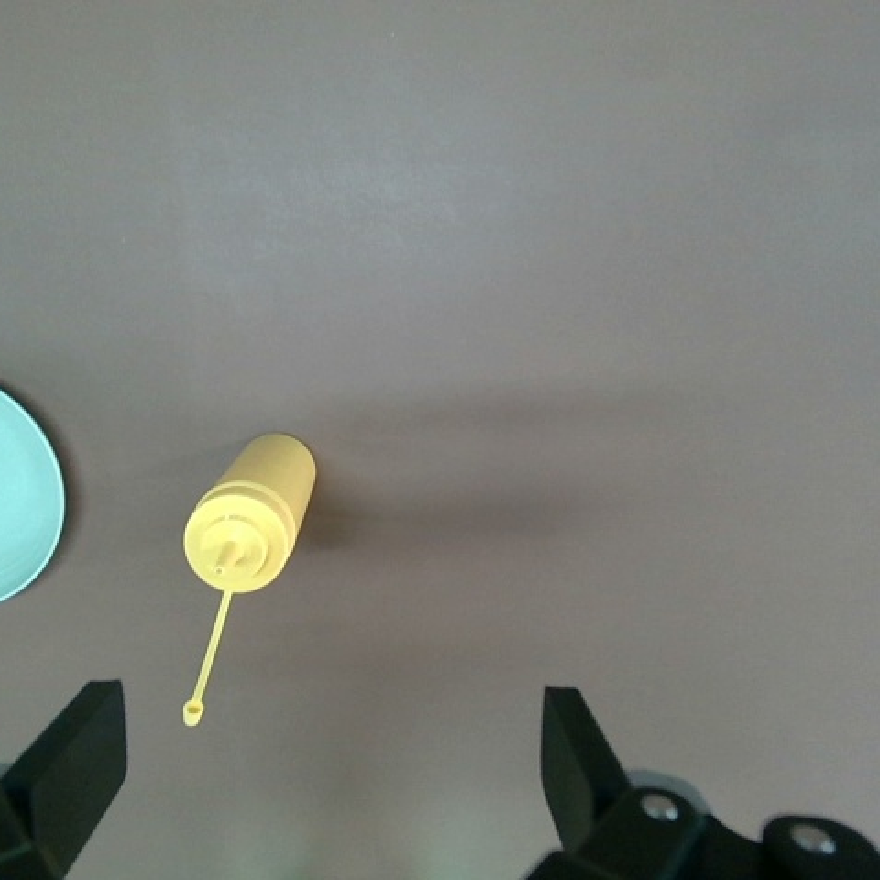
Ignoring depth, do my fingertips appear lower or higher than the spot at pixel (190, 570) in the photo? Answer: Lower
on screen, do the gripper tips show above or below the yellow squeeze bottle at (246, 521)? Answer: Below
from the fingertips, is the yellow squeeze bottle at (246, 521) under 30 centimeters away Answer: Yes
